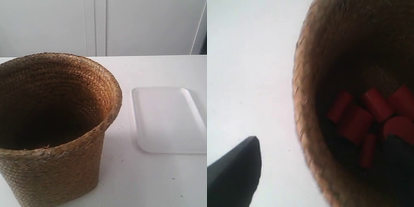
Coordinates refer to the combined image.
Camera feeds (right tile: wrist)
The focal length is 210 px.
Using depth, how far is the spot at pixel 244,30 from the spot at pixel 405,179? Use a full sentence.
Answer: The Euclidean distance from the spot at pixel 244,30 to the spot at pixel 405,179 measures 41.9 centimeters.
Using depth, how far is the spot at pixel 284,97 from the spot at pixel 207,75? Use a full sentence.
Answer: The Euclidean distance from the spot at pixel 284,97 to the spot at pixel 207,75 measures 15.2 centimeters.
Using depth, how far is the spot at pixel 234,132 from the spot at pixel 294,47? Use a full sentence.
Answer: The Euclidean distance from the spot at pixel 234,132 to the spot at pixel 294,47 measures 19.7 centimeters.
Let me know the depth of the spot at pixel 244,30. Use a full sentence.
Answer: Relative to the camera, the spot at pixel 244,30 sits at a depth of 43.1 centimeters.
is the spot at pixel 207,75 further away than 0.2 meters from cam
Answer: yes
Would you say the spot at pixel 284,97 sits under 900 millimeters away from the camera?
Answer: yes
